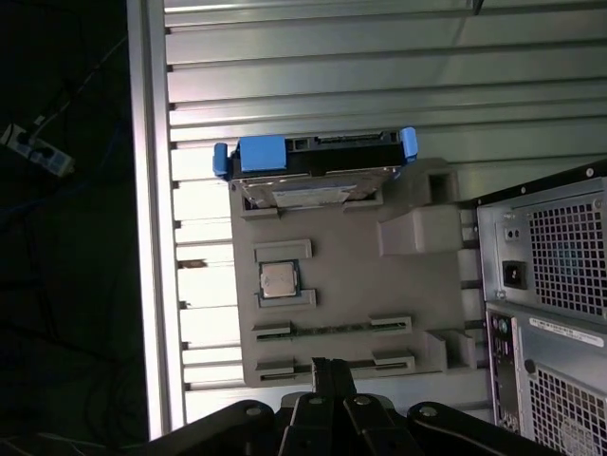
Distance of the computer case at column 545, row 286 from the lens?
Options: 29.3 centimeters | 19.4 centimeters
29.3 centimeters
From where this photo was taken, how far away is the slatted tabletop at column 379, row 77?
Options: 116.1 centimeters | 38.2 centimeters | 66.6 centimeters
38.2 centimeters
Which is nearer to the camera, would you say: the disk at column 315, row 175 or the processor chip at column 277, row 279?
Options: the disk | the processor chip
the disk
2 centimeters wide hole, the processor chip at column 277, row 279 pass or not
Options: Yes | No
No
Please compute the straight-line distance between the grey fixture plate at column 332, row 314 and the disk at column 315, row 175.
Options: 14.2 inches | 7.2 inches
7.2 inches
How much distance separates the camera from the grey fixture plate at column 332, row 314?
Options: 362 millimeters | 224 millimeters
362 millimeters
